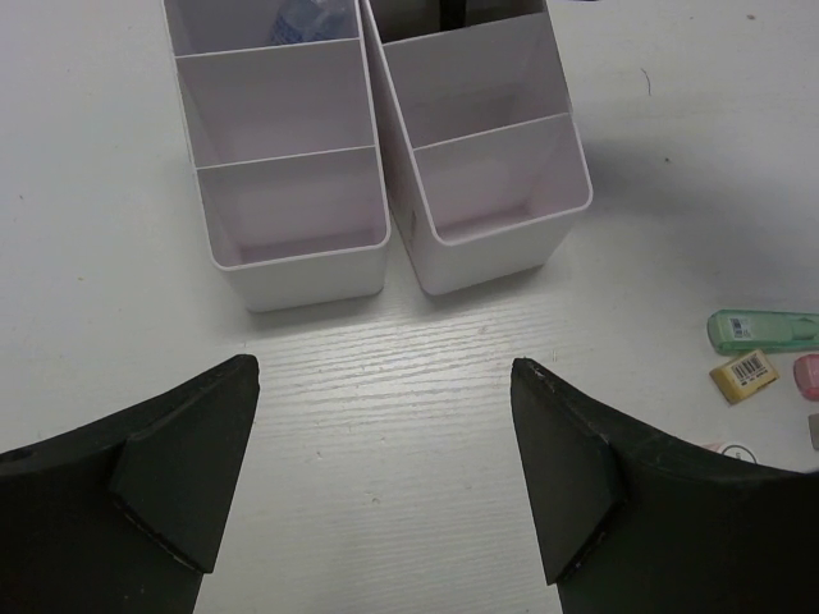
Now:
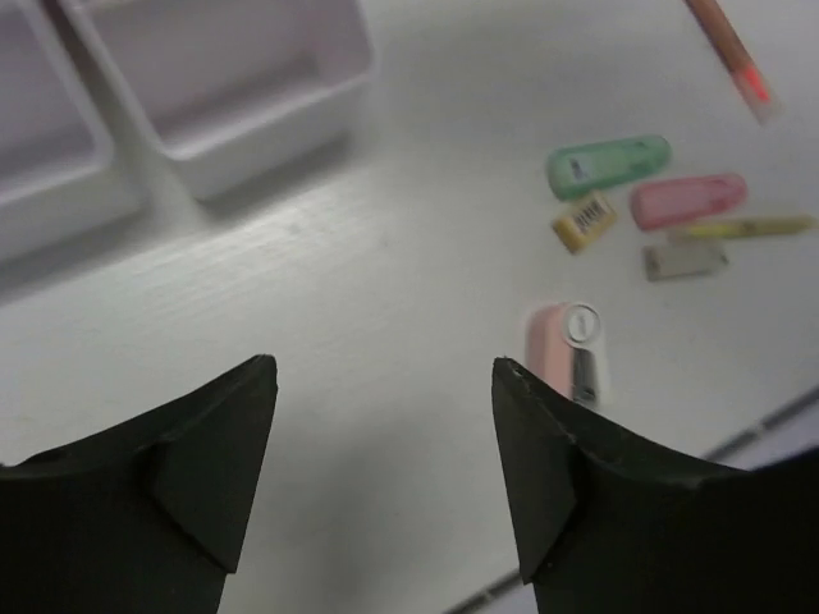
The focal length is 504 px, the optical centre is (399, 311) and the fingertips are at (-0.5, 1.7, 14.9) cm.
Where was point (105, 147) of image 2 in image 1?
[387, 234]
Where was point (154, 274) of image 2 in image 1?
[373, 340]
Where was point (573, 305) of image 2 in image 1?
[730, 444]
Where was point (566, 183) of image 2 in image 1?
[726, 339]
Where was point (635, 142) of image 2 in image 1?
[800, 317]
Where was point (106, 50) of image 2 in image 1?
[419, 175]
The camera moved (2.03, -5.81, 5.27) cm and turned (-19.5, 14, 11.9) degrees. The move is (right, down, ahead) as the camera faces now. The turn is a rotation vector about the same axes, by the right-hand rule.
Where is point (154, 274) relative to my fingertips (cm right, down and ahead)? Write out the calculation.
Same point in image 1: (373, 340)
Lens distortion: small
Without the rotation = (373, 340) rotated by (19.5, -14, -11.9) degrees = (230, 181)
Parallax in y = 181 − 274 = -93 px
Pixels from centre = 181 − 311 = -130 px
Depth = (focal length × move down − pixels from centre × move ahead) / parallax = (504 × (-5.81) − (-130) × 5.27) / (-93) = (-2928.24 − (-685.1)) / (-93) = -2243.14 / (-93) = 24.1 cm
Right of the camera = (x − centre x) × depth / focal length = (154 − 399) × 24.1 / 504 = -11.7 cm
Down from the camera = (y − centre y) × depth / focal length = (274 − 311) × 24.1 / 504 = -1.8 cm
From the fingertips = (right, down, depth) − fingertips = (-11.7, -1.8, 24.1) − (-0.5, 1.7, 14.9) = (-11.2, -3.5, 9.2) cm
Would the fingertips close on that exact spot? no
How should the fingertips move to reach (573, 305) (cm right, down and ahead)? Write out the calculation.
Same point in image 1: (730, 444)
Lens distortion: small
Without the rotation = (730, 444) rotated by (19.5, -14, -11.9) degrees = (574, 214)
Parallax in y = 214 − 305 = -91 px
Pixels from centre = 214 − 311 = -97 px
Depth = (focal length × move down − pixels from centre × move ahead) / parallax = (504 × (-5.81) − (-97) × 5.27) / (-91) = (-2928.24 − (-511.19)) / (-91) = -2417.05 / (-91) = 26.6 cm
Right of the camera = (x − centre x) × depth / focal length = (573 − 399) × 26.6 / 504 = 9.2 cm
Down from the camera = (y − centre y) × depth / focal length = (305 − 311) × 26.6 / 504 = -0.3 cm
From the fingertips = (right, down, depth) − fingertips = (9.2, -0.3, 26.6) − (-0.5, 1.7, 14.9) = (9.7, -2.0, 11.7) cm
Would the fingertips close on that exact spot? no
